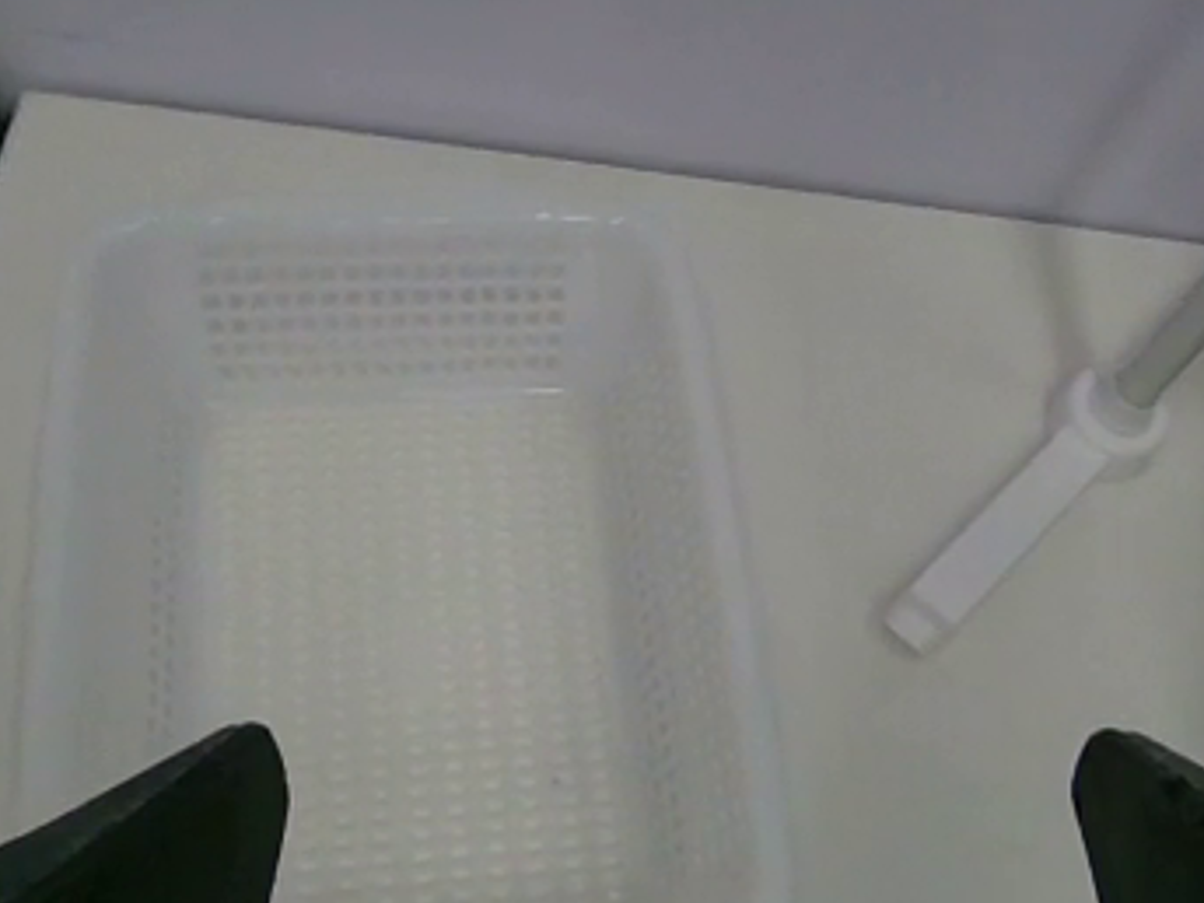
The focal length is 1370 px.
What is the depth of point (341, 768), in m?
0.591
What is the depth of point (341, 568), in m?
0.631
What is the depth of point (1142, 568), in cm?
70.2
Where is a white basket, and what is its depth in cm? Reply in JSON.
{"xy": [390, 502], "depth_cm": 64.9}
